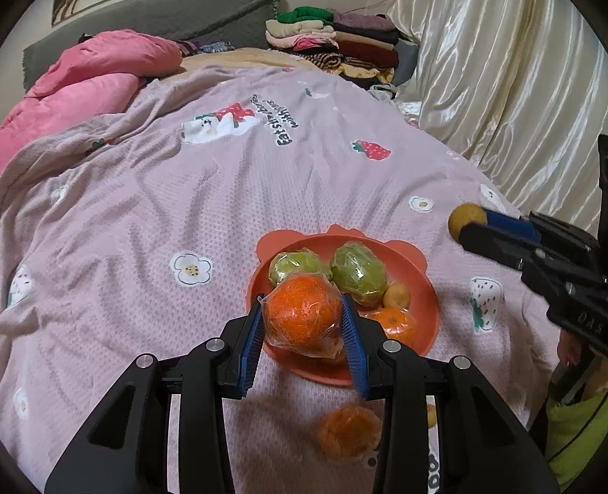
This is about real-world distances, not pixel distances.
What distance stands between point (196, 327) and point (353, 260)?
13.1 cm

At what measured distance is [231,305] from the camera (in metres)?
0.175

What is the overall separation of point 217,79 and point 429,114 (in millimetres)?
1167

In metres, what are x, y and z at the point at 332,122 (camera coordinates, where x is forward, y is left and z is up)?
(0.400, -0.054, 0.230)

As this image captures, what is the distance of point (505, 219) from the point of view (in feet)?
0.368

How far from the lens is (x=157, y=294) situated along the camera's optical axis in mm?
161

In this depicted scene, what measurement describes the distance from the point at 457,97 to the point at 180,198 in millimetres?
1532

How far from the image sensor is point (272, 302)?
10.3 cm

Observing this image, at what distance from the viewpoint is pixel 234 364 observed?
0.233 ft

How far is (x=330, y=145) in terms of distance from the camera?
0.340m

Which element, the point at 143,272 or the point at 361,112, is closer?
the point at 143,272

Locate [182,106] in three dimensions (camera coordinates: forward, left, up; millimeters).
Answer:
(397, 256, 297)

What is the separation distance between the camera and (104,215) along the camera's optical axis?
18.5cm

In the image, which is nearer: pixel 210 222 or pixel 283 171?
pixel 210 222

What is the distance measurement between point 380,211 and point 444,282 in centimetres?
10.4

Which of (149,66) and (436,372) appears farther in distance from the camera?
(149,66)

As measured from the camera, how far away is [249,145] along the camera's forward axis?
30.8cm

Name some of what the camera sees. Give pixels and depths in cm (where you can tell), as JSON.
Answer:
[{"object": "small yellow-brown fruit", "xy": [397, 295], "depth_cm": 18.4}, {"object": "cream curtain", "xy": [497, 80]}, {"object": "pink-mauve bedspread", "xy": [186, 189], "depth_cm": 22.9}, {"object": "wrapped orange", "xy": [394, 324], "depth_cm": 15.3}, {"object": "orange plate", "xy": [429, 285], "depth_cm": 18.9}]
